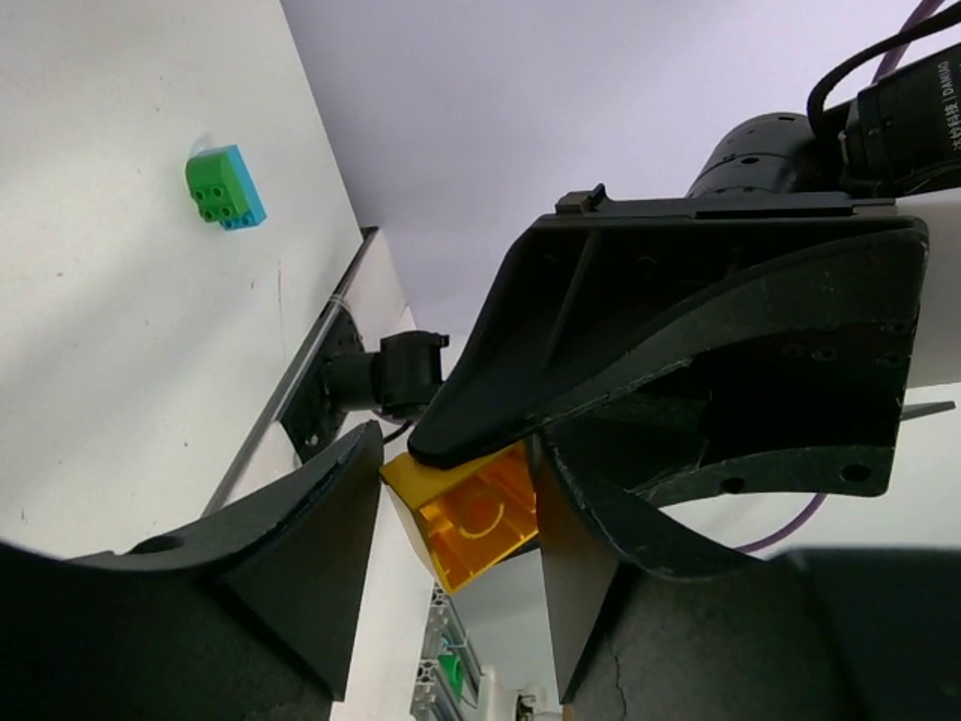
[INFO] the green-and-teal lego @ 225,196 width estimate: 47 mm
[INFO] the yellow lego @ 472,509 distance from viewpoint: 135 mm
[INFO] camera-to-green-and-teal lego @ 225,196 distance: 458 mm
